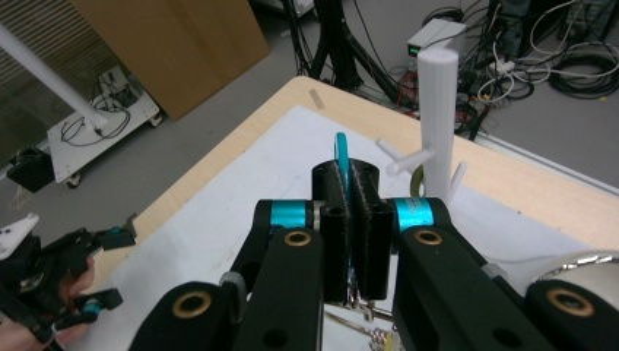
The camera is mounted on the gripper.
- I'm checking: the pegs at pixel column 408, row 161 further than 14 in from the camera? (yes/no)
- no
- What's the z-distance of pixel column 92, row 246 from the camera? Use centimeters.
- 39.2 cm
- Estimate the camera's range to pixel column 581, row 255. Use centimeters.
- 22.5 cm
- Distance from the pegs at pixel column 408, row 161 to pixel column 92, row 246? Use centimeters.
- 39.8 cm
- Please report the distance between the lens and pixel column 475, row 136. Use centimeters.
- 116.3 cm
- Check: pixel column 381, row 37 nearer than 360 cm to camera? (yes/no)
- yes
